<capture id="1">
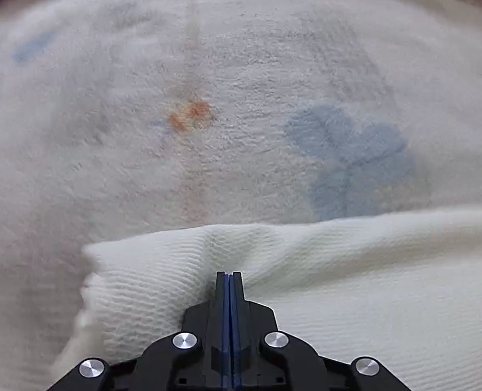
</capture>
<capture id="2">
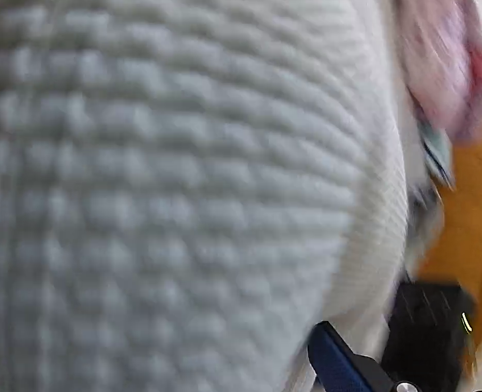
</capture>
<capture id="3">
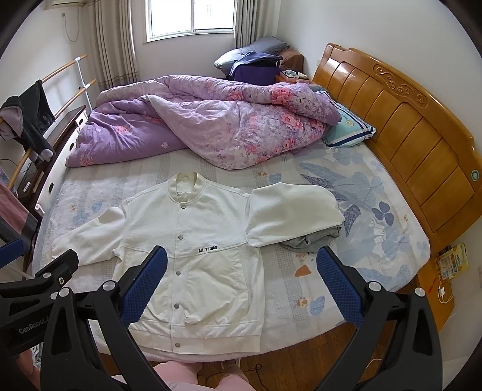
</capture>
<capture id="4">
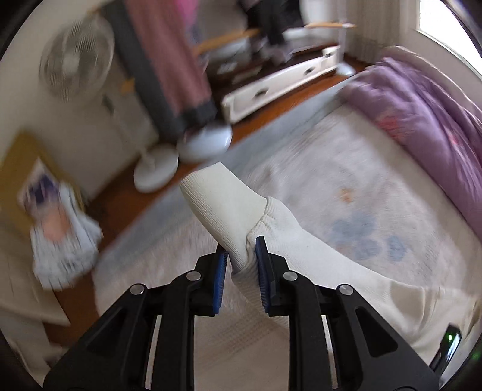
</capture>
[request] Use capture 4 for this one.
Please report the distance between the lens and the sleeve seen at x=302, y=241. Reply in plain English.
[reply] That's 7.0 inches.
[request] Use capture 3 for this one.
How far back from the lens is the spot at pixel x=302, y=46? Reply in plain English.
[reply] I'd estimate 68.5 inches.
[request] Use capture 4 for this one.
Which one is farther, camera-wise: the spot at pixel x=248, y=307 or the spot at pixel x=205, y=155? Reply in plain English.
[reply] The spot at pixel x=205, y=155 is farther.
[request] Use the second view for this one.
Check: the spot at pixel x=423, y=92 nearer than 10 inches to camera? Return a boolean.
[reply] False
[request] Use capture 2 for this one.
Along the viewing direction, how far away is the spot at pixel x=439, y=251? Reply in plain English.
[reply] Close to 50.0 inches.
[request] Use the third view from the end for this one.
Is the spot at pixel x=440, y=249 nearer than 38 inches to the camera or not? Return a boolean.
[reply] False
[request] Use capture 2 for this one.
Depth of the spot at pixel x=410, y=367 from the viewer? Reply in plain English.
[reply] Around 5.8 inches.
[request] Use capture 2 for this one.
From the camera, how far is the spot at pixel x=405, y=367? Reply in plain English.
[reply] Looks like 6.0 inches.
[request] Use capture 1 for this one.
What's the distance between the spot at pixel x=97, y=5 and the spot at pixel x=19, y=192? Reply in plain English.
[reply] 10.7 inches
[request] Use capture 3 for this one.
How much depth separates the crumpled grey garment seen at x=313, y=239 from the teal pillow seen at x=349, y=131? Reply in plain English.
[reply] My estimate is 15.0 inches.
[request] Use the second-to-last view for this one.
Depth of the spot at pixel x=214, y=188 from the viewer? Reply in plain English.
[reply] It's about 31.0 inches away.
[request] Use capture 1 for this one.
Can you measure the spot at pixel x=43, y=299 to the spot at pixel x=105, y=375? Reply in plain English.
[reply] About 4.8 inches.
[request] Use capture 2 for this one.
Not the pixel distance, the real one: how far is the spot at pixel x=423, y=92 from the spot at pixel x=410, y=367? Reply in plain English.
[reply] Estimated: 22.0 inches.
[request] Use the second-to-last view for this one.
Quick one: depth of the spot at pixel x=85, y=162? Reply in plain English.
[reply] Depth: 31.0 inches.
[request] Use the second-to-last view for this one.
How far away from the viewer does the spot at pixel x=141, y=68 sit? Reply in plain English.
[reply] 87.0 inches from the camera.
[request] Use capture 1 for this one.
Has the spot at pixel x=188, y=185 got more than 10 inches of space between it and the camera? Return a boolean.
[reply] False
